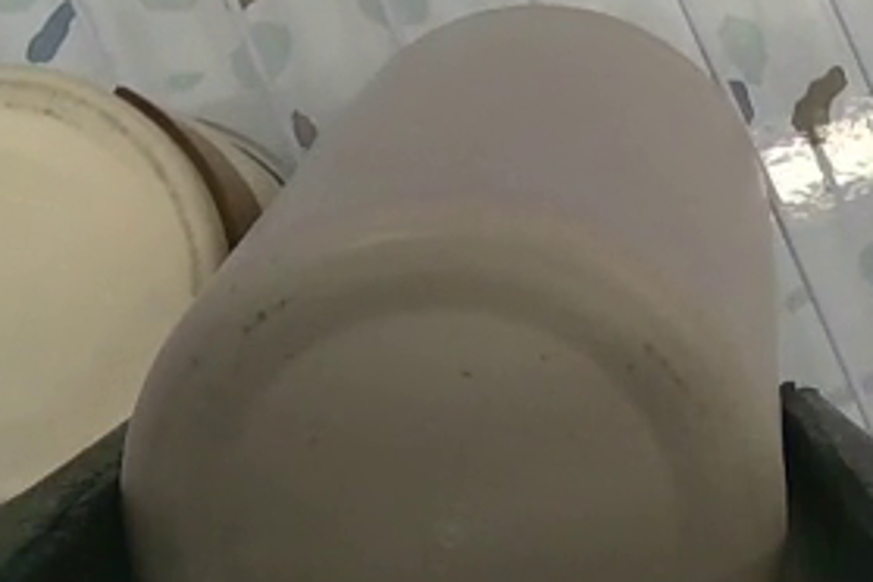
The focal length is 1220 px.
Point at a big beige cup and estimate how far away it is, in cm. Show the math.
Pixel: (458, 517)
Edge pixels: (129, 430), (773, 401)
Apparent size = √((773 − 129)² + (430 − 401)²) = 645 px
Actual size ≈ 5.9 cm
Distance = focal length × actual size ÷ apparent size = 1220 × 5.9 ÷ 645 = 11.2 cm
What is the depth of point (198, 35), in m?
0.275
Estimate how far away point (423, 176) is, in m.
0.117
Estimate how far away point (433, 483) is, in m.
0.110
